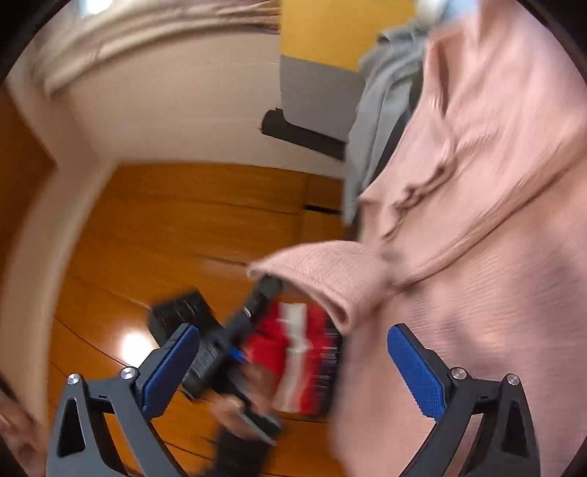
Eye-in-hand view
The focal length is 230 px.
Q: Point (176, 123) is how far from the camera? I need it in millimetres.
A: 1247 mm
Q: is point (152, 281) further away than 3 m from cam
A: No
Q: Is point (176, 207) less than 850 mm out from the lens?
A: No
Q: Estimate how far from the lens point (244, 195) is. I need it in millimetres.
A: 1485 mm
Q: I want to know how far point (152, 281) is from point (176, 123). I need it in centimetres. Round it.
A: 110 cm
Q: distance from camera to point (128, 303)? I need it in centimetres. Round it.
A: 113 cm
